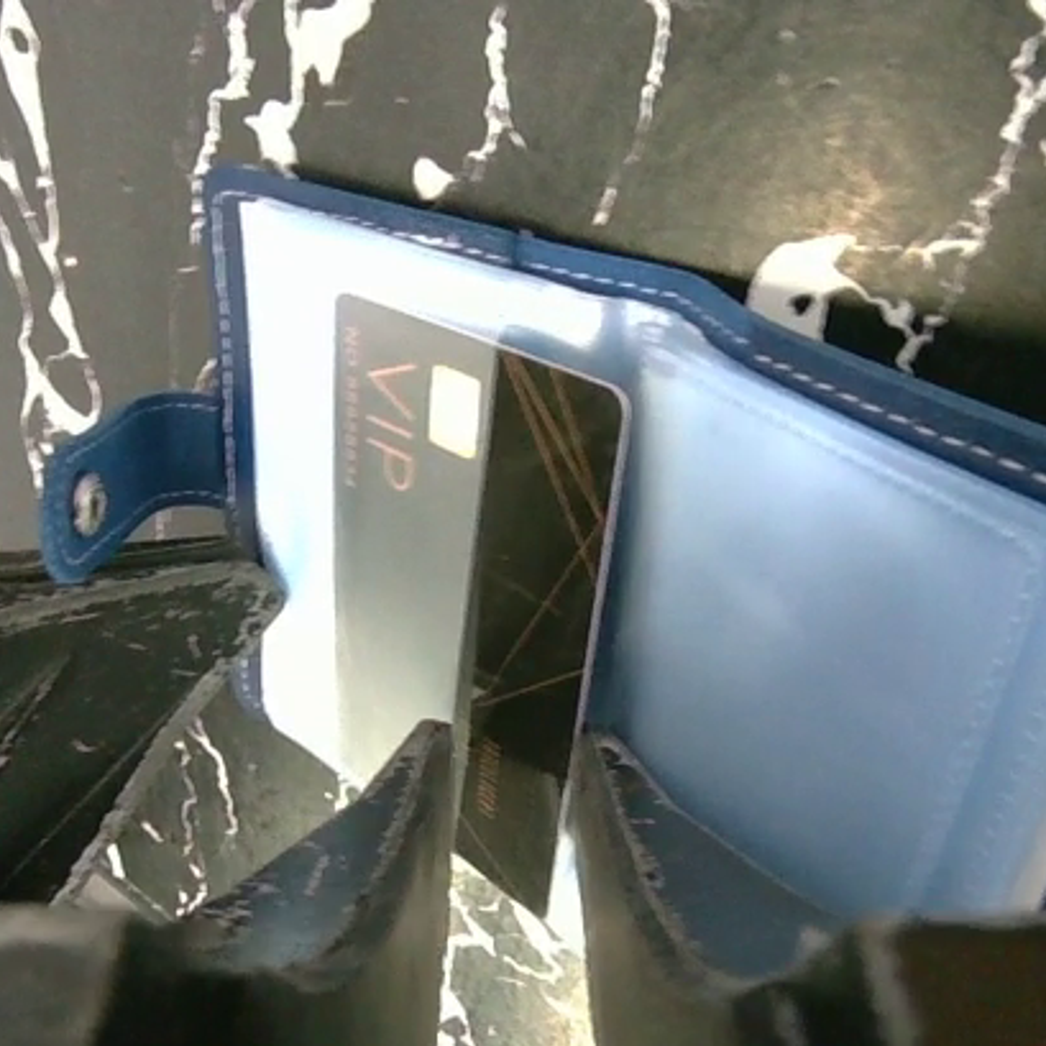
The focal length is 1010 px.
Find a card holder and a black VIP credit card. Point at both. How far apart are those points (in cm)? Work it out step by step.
Card holder: at (858, 505), depth ≈ 9.6 cm
Black VIP credit card: at (476, 448), depth ≈ 13.2 cm
Gap across the image ≈ 4.0 cm
Depth gap = 13.2 - 9.6 = 3.6 cm
Distance = √(gap across the image² + depth gap²) = √(4.0² + 3.6²) = 5.4 cm
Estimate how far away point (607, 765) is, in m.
0.124
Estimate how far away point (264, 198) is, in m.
0.150
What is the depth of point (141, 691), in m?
0.162
